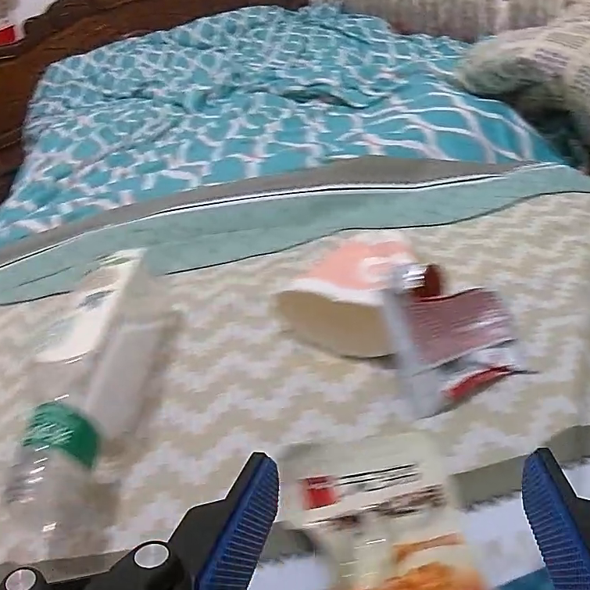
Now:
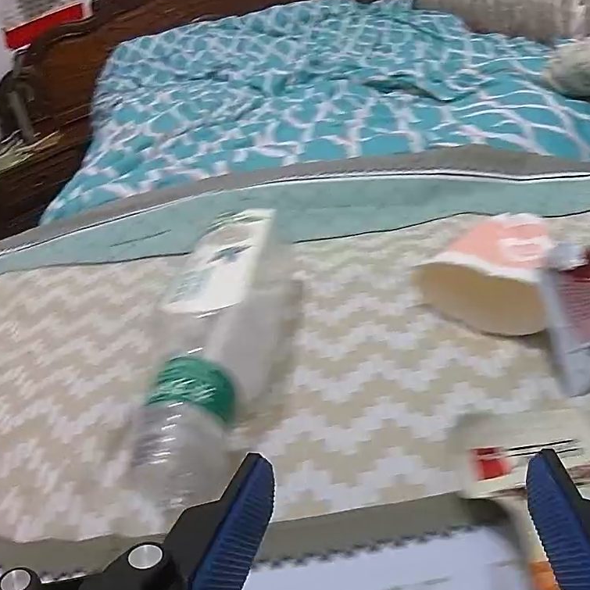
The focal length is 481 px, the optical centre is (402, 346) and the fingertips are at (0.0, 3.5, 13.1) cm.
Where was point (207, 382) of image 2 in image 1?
[65, 425]
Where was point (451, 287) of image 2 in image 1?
[306, 313]
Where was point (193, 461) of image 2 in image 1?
[55, 498]
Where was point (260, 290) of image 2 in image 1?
[138, 326]
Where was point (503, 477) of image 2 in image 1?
[331, 505]
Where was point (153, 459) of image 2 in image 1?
[22, 498]
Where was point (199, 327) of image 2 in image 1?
[76, 370]
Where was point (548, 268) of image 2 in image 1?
[389, 290]
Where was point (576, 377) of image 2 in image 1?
[423, 399]
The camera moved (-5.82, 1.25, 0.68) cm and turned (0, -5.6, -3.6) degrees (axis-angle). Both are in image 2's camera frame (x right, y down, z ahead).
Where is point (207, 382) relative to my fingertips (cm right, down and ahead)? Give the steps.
Match in image 1: (65, 425)
Lens distortion: too large to triangulate
Depth by eye: about 18.7 cm
Right of the camera: about -8.0 cm
Down from the camera: about 1.5 cm
Offset = (right, down, depth) - fingertips = (-8.0, 1.5, 18.7) - (0.0, 3.5, 13.1) = (-8.0, -2.0, 5.6) cm
Between the fingers? no
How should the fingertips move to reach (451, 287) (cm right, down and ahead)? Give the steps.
Match in image 1: (306, 313)
Lens distortion: small
Corrected for the turn = (306, 313) rotated by (0, 5.6, 3.6) degrees = (356, 309)
Parallax in x = 356 - 451 = -95 px
Pixels from centre = 356 - 402 = -46 px
Depth = (focal length * move right - pixels from centre * move ahead) / parallax = (481 * (-5.82) - (-46) * 0.68) / (-95) = (-2799.42 - (-31.28)) / (-95) = -2768.14 / (-95) = 29.1 cm
Right of the camera = (x - centre x) * depth / focal length = (451 - 402) * 29.1 / 481 = 3.0 cm
Down from the camera = (y - centre y) * depth / focal length = (287 - 346) * 29.1 / 481 = -3.6 cm
Offset = (right, down, depth) - fingertips = (3.0, -3.6, 29.1) - (0.0, 3.5, 13.1) = (3.0, -7.1, 16.0) cm
Between the fingers? no
